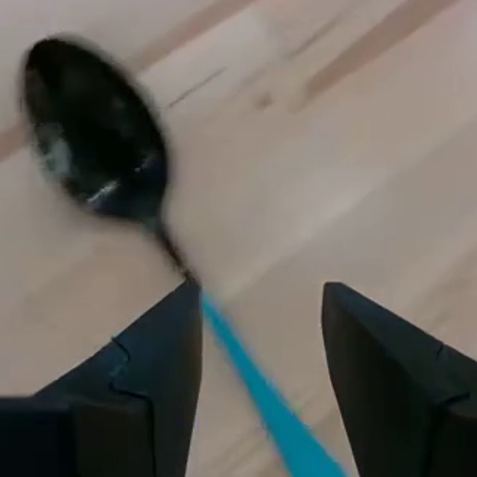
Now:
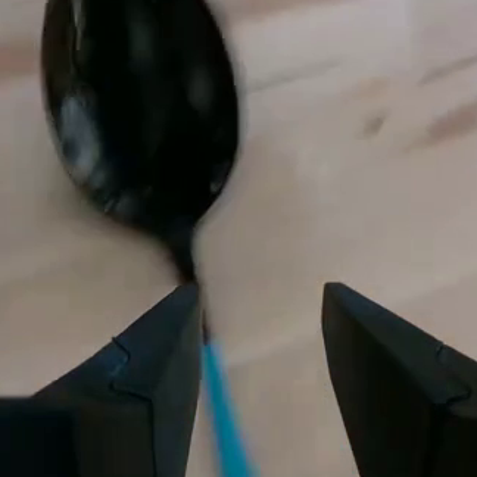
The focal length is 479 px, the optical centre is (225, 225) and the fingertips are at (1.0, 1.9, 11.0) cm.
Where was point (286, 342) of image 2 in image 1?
[263, 271]
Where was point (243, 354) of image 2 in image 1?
[231, 289]
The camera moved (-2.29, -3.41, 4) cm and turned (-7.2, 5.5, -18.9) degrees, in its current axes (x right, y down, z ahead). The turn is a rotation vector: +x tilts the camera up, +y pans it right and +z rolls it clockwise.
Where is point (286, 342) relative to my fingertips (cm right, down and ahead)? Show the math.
In image 1: (263, 271)
Lens distortion: small
Without the rotation = (263, 271) rotated by (7.2, -5.5, 18.9) degrees = (211, 214)
Shift in y = 214 - 342 = -128 px
Pixels from centre = 214 - 225 = -11 px
Depth = (focal length · move down - pixels from centre · move ahead) / shift = (479 · (-3.41) - (-11) · 4) / (-128) = (-1633.39 - (-44)) / (-128) = -1589.39 / (-128) = 12.4 cm
Right of the camera = (x - centre x) · depth / focal length = (286 - 225) · 12.4 / 479 = 1.6 cm
Down from the camera = (y - centre y) · depth / focal length = (342 - 225) · 12.4 / 479 = 3.0 cm
Offset = (right, down, depth) - fingertips = (1.6, 3.0, 12.4) - (1.0, 1.9, 11.0) = (0.6, 1.1, 1.4) cm
Between the fingers? maybe
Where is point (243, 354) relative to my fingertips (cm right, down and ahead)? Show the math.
In image 1: (231, 289)
Lens distortion: small
Without the rotation = (231, 289) rotated by (7.2, -5.5, 18.9) degrees = (175, 221)
Shift in y = 221 - 354 = -133 px
Pixels from centre = 221 - 225 = -4 px
Depth = (focal length · move down - pixels from centre · move ahead) / shift = (479 · (-3.41) - (-4) · 4) / (-133) = (-1633.39 - (-16)) / (-133) = -1617.39 / (-133) = 12.2 cm
Right of the camera = (x - centre x) · depth / focal length = (243 - 225) · 12.2 / 479 = 0.5 cm
Down from the camera = (y - centre y) · depth / focal length = (354 - 225) · 12.2 / 479 = 3.3 cm
Offset = (right, down, depth) - fingertips = (0.5, 3.3, 12.2) - (1.0, 1.9, 11.0) = (-0.5, 1.4, 1.2) cm
Between the fingers? maybe
